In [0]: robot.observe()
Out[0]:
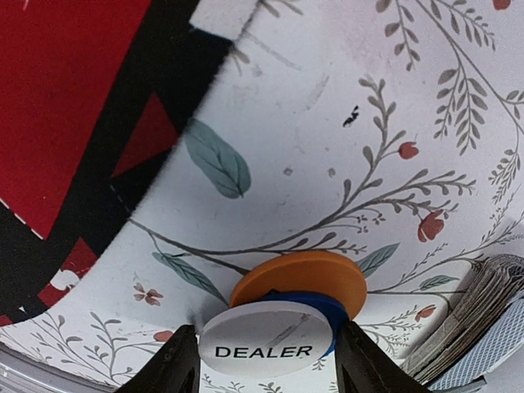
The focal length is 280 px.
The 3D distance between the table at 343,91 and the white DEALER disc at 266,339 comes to 78 millimeters.
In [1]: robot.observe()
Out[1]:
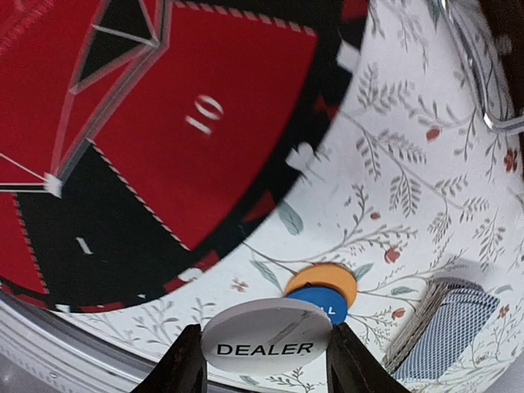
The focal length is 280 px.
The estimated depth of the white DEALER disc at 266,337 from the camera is 83 millimeters.
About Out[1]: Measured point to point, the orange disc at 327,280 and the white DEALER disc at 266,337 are 92 millimeters apart.
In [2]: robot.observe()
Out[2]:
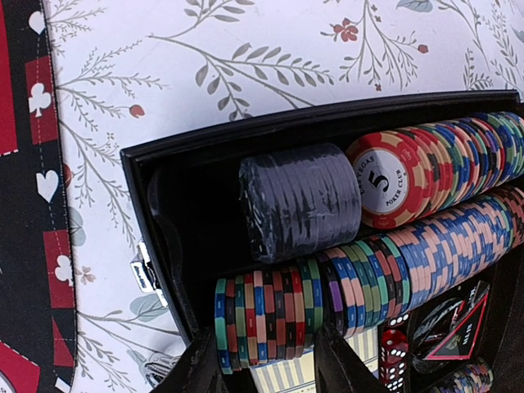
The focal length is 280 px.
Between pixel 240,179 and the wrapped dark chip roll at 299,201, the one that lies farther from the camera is pixel 240,179.
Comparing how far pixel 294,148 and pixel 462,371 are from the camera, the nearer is pixel 294,148.
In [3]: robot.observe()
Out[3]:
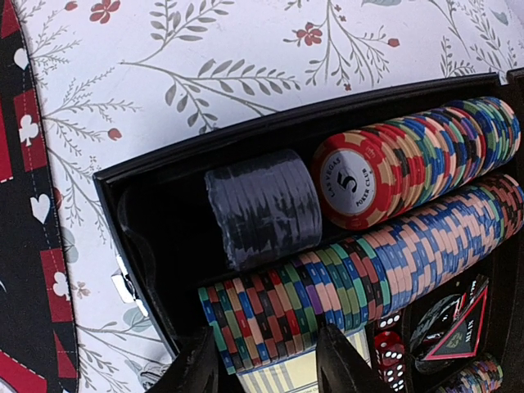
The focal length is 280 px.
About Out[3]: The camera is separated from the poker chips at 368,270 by 96 millimeters.
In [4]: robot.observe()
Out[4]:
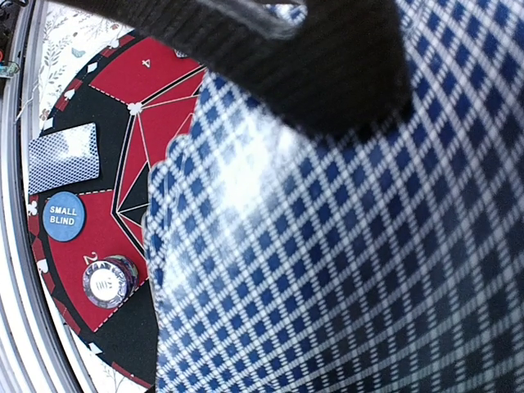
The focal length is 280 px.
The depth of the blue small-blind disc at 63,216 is 220 millimeters.
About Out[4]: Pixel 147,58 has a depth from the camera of 279 millimeters.
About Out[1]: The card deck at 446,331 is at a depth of 152 millimeters.
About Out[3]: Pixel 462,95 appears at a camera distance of 110 millimeters.
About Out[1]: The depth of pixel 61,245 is 157 millimeters.
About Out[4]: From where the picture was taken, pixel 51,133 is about 235 millimeters away.
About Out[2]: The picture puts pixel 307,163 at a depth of 87 millimeters.
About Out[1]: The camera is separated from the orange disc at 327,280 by 166 millimeters.
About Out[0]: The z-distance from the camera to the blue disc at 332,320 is 89 millimeters.
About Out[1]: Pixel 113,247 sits 157 millimeters from the camera.
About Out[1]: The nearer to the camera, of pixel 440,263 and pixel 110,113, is pixel 110,113.
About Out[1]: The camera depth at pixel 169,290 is 166 millimeters.
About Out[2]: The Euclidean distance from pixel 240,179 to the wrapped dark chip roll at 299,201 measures 30 millimeters.
